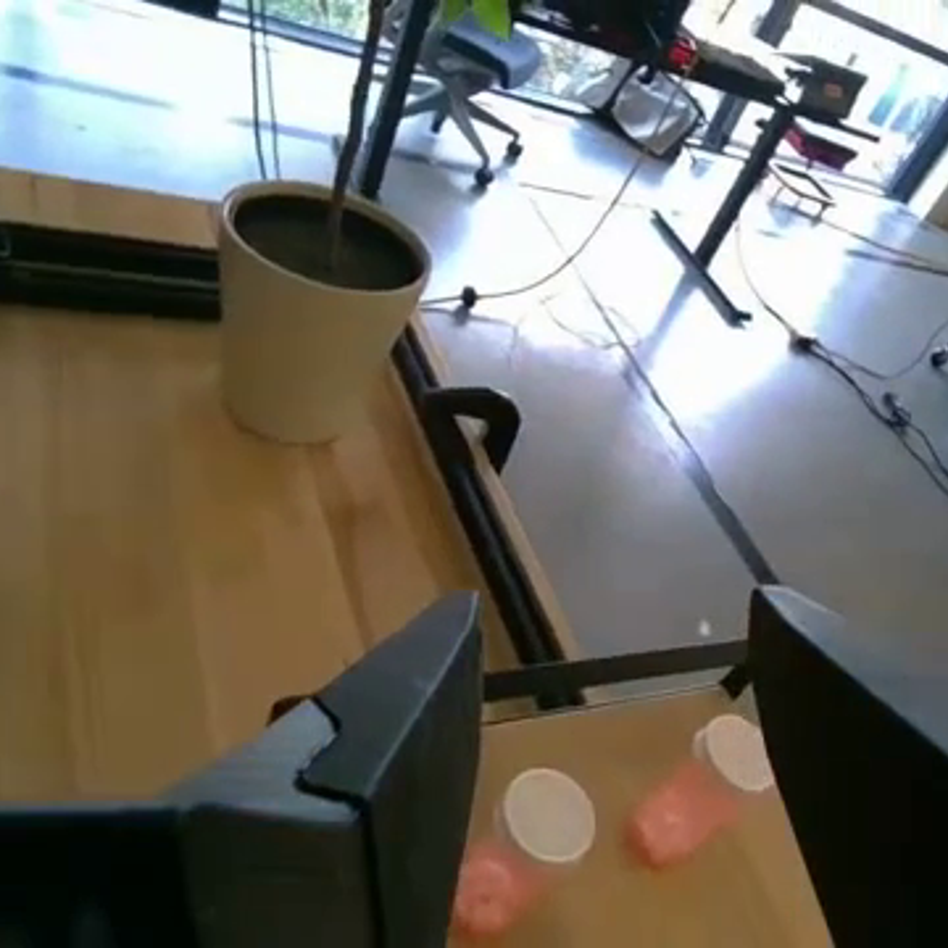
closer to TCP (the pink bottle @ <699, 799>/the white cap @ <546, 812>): the white cap
